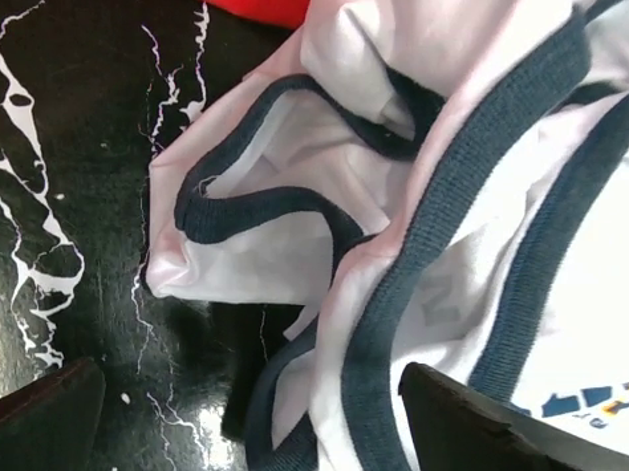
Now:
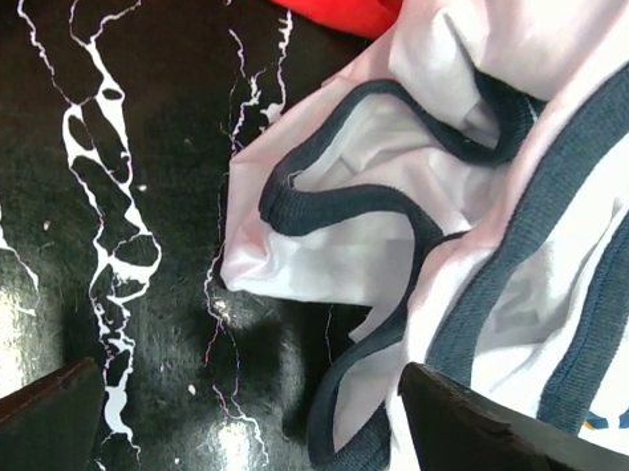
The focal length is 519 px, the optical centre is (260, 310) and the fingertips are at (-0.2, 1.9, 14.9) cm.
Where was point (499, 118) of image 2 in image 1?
[413, 113]
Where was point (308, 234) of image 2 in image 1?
[225, 240]
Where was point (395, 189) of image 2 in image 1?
[312, 190]
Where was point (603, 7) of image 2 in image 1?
[496, 4]
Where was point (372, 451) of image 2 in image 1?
[301, 453]
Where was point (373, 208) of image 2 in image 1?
[292, 210]
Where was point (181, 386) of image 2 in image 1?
[114, 396]
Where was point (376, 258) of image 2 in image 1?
[306, 255]
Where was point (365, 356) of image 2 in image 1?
[298, 355]
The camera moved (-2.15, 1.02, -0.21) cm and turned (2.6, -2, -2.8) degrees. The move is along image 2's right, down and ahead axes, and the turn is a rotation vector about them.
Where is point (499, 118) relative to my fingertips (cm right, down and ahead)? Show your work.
In image 1: (413, 113)
Lens distortion: small
Corrected for the turn = (413, 113) rotated by (-2.6, 2, 2.8) degrees = (439, 146)
Disparity in x = 439 - 499 = -60 px
Pixels from centre = 439 - 260 = 179 px
Depth = (focal length * move right - pixels from centre * move ahead) / disparity = (519 * (-2.15) - 179 * (-0.21)) / (-60) = (-1115.85 - (-37.59)) / (-60) = -1078.26 / (-60) = 18.0 cm
Right of the camera = (x - centre x) * depth / focal length = (499 - 260) * 18.0 / 519 = 8.3 cm
Down from the camera = (y - centre y) * depth / focal length = (118 - 310) * 18.0 / 519 = -6.7 cm
From the fingertips = (right, down, depth) - fingertips = (8.3, -6.7, 18.0) - (-0.2, 1.9, 14.9) = (8.5, -8.6, 3.1) cm
If I closed now, would that point be between the fingertips? no
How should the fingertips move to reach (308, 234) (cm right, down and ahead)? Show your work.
In image 1: (225, 240)
Lens distortion: small
Corrected for the turn = (225, 240) rotated by (-2.6, 2, 2.8) degrees = (246, 263)
Disparity in x = 246 - 308 = -62 px
Pixels from centre = 246 - 260 = -14 px
Depth = (focal length * move right - pixels from centre * move ahead) / disparity = (519 * (-2.15) - (-14) * (-0.21)) / (-62) = (-1115.85 - 2.94) / (-62) = -1118.79 / (-62) = 18.0 cm
Right of the camera = (x - centre x) * depth / focal length = (308 - 260) * 18.0 / 519 = 1.7 cm
Down from the camera = (y - centre y) * depth / focal length = (234 - 310) * 18.0 / 519 = -2.6 cm
From the fingertips = (right, down, depth) - fingertips = (1.7, -2.6, 18.0) - (-0.2, 1.9, 14.9) = (1.9, -4.5, 3.1) cm
If I closed now, would that point be between the fingertips? no
